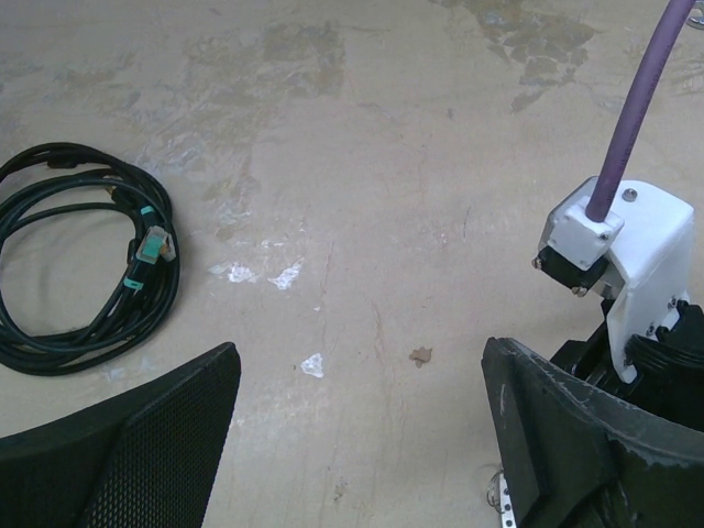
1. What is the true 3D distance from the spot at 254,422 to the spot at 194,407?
Just about 9.6 in.
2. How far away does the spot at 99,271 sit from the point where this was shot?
Its depth is about 15.1 in.
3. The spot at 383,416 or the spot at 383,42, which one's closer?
Pretty sure it's the spot at 383,416.
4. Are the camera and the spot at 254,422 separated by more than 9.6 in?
Yes
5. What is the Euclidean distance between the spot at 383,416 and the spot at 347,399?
Best guess: 1.1 in.
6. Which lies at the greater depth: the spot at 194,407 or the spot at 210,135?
The spot at 210,135, it's more distant.
